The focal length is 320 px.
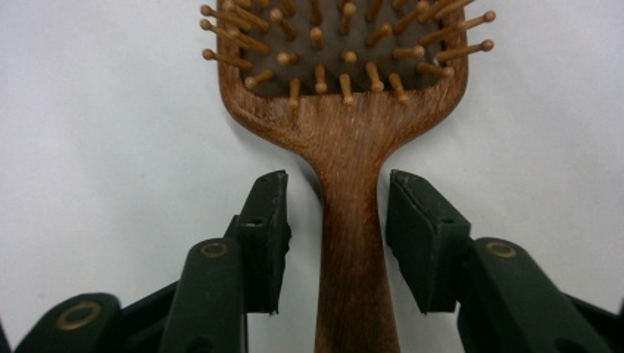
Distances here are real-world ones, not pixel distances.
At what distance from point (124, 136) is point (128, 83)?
20 mm

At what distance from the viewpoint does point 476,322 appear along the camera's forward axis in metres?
0.064

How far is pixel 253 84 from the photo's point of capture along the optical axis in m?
0.090

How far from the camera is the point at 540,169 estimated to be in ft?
0.361

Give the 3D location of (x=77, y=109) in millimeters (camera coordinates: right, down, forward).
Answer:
(-87, -25, 118)

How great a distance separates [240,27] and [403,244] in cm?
7.4

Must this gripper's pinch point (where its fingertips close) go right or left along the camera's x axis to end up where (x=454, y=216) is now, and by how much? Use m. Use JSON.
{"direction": "right", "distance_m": 0.022}

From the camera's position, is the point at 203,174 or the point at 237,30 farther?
the point at 203,174

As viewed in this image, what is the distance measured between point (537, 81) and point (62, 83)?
0.576 ft

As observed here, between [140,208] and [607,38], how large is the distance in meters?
0.179

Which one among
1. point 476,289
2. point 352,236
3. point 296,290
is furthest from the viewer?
point 296,290

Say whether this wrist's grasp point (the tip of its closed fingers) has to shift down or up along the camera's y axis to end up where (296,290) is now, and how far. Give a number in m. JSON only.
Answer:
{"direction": "down", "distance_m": 0.032}

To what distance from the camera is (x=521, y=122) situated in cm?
11.3

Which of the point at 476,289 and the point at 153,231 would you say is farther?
the point at 153,231

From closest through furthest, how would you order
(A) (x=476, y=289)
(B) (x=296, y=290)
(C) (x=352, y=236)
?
1. (A) (x=476, y=289)
2. (C) (x=352, y=236)
3. (B) (x=296, y=290)

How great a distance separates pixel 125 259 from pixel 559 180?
15.2 centimetres

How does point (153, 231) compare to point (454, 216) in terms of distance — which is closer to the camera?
point (454, 216)

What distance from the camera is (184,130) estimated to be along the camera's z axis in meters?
0.116

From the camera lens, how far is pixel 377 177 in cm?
8.9

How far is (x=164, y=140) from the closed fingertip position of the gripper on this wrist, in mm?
65

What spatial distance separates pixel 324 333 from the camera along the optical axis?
0.264 feet

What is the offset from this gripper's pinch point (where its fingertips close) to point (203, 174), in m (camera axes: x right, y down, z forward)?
(-0.047, -0.007, 0.001)

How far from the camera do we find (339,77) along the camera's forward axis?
9.0cm

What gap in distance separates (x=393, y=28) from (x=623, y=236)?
103 millimetres

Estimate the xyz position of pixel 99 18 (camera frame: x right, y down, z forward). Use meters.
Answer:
(-0.082, -0.061, 0.123)

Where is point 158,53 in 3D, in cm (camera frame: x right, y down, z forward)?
(-5.8, -4.6, 12.0)

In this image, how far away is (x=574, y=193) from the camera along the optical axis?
109 mm
